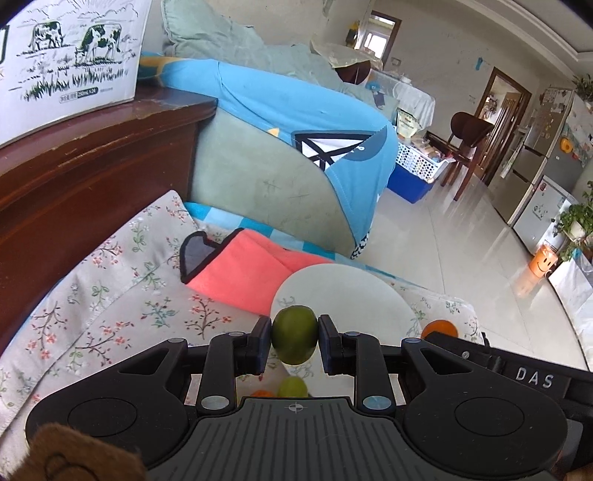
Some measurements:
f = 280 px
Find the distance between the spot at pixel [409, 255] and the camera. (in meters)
1.197 m
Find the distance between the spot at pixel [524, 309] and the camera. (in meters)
1.204 m
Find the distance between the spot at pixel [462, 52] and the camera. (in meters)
2.858 m
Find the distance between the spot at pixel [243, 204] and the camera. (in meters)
0.469 m
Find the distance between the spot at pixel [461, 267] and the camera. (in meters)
1.283 m
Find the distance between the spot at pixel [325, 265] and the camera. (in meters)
0.371 m
